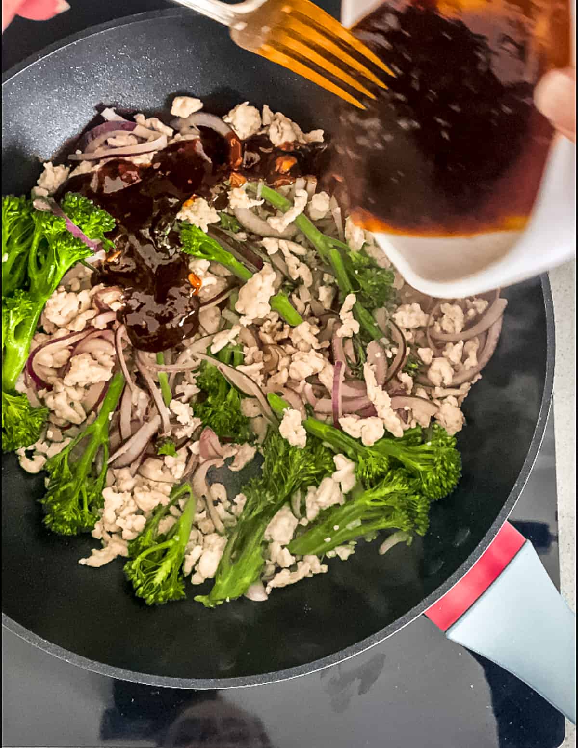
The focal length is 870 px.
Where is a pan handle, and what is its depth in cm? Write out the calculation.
Pixel: (515, 619)
Edge pixels: (476, 562), (575, 722)
Apparent size = sqrt((575 - 476)**2 + (722 - 562)**2) = 188 px
Real size ~ 9.1 cm
Depth = focal length * real size / apparent size = 870 * 9.1 / 188 = 42.1 cm
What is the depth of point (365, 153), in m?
0.414
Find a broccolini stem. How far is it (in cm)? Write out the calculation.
Pixel: (326, 256)
Edge pixels: (265, 185), (383, 336)
Apparent size = sqrt((383 - 265)**2 + (336 - 185)**2) = 192 px
Real size ~ 9.3 cm
Depth = focal length * real size / apparent size = 870 * 9.3 / 192 = 42.1 cm
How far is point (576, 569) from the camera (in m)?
0.439
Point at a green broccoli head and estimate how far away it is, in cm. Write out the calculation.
Pixel: (263, 510)
Edge pixels: (211, 606), (309, 438)
Apparent size = sqrt((309 - 211)**2 + (606 - 438)**2) = 194 px
Real size ~ 9.1 cm
Depth = focal length * real size / apparent size = 870 * 9.1 / 194 = 40.8 cm
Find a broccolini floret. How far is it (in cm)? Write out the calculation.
Pixel: (392, 452)
Edge pixels: (270, 405), (461, 473)
Apparent size = sqrt((461 - 270)**2 + (473 - 405)**2) = 203 px
Real size ~ 9.3 cm
Depth = focal length * real size / apparent size = 870 * 9.3 / 203 = 39.9 cm
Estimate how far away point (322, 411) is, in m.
0.414
